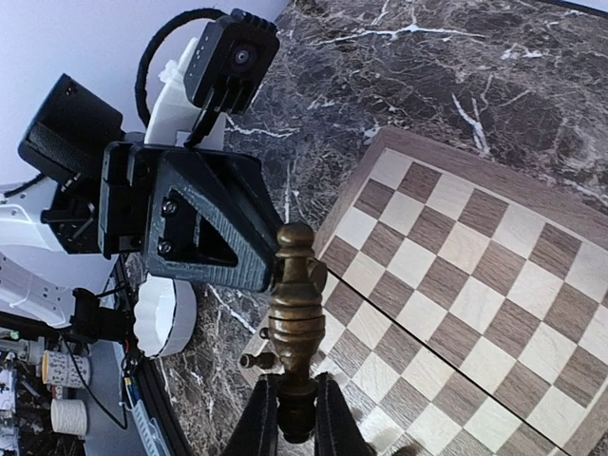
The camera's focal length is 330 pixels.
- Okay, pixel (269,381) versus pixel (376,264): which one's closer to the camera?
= pixel (269,381)
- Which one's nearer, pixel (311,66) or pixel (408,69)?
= pixel (408,69)
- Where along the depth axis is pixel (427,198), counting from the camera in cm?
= 24
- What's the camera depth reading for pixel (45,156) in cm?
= 18
